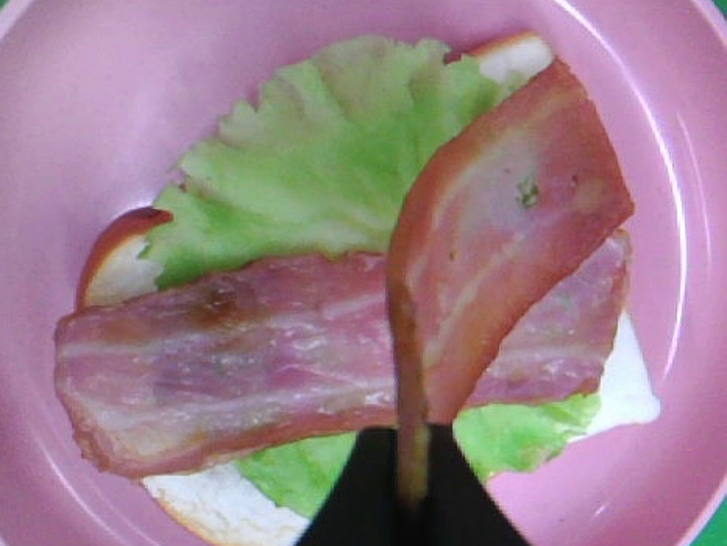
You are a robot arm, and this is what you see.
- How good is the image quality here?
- The scene is brightly lit and clear enough to make out the food, though the image is slightly soft and grainy.
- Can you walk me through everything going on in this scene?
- A dark gripper is holding a strip of bacon above an open-faced sandwich in a pink dish. Another strip of bacon already lies across green lettuce, with pieces of white bread with a brown crust showing around the edges. A little green background peeks out at the corners.
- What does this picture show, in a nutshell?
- It shows a gripper holding a slice of bacon over bread, lettuce and another slice of bacon in a pink dish.
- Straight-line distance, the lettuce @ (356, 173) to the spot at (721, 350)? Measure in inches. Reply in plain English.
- Looks like 4.5 inches.
